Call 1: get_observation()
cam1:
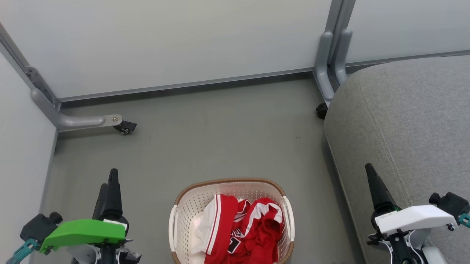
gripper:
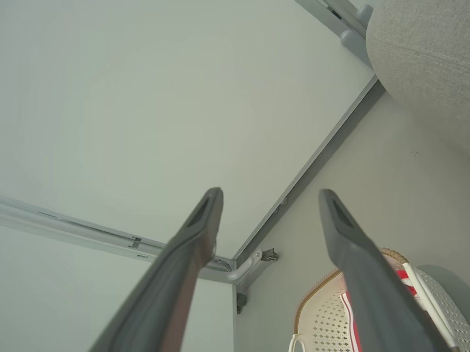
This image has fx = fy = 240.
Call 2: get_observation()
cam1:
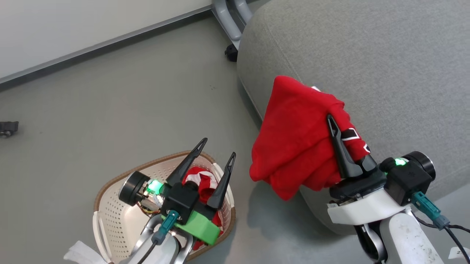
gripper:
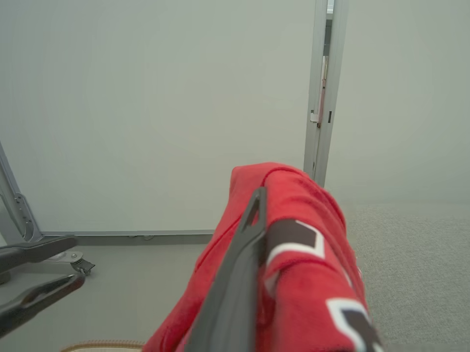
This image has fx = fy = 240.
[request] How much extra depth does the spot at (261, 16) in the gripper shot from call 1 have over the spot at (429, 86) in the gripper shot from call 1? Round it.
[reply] The spot at (261, 16) in the gripper shot from call 1 sits 35 cm further back.
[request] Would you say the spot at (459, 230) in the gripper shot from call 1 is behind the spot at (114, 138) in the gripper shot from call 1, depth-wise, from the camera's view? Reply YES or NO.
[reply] NO
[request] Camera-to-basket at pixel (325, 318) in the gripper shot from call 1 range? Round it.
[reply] Its depth is about 50 cm.
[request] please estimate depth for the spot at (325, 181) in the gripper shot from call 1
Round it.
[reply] It's about 81 cm away.
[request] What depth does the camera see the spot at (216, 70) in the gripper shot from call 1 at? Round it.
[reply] Approximately 66 cm.
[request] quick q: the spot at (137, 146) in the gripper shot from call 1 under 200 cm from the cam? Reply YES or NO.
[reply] YES
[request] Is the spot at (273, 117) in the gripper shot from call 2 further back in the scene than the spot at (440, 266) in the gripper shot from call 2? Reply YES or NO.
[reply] YES
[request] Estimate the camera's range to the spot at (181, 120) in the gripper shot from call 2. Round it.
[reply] The camera is 73 cm from the spot at (181, 120) in the gripper shot from call 2.
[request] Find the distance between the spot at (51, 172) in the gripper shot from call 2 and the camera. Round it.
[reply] It's about 82 cm away.
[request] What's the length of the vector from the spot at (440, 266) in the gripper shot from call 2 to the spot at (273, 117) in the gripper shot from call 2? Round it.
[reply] About 54 cm, straight-line.
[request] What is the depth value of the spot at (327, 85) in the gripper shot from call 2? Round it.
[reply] Estimated at 66 cm.
